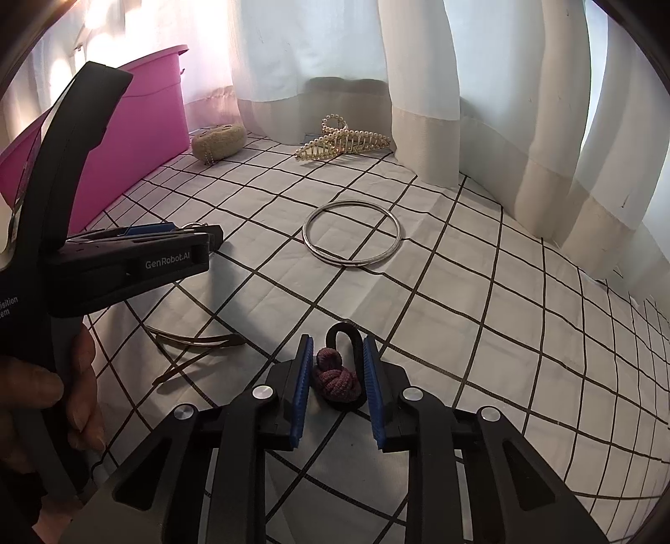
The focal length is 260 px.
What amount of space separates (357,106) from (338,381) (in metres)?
0.31

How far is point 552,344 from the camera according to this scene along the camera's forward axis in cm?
11.8

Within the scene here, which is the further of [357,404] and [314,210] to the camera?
[314,210]

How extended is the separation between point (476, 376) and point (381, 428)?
76 millimetres

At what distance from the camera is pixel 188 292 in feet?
0.49

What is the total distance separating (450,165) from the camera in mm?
198

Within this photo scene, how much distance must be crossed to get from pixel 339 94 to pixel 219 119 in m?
0.28

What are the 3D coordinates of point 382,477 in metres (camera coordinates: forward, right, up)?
(0.086, 0.020, -0.083)

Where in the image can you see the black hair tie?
(350, 335)

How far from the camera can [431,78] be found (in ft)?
0.47

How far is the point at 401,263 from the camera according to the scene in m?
0.16

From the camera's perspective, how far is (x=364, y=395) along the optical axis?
109 millimetres

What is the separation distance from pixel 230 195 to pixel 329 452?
0.23 meters

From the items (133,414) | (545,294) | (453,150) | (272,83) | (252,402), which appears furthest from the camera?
(272,83)

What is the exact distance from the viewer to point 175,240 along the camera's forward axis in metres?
0.09

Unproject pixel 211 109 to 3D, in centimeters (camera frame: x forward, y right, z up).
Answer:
(37.1, -24.4, 34.3)

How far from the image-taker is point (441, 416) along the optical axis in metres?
0.06

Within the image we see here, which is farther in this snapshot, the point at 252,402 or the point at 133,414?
the point at 133,414
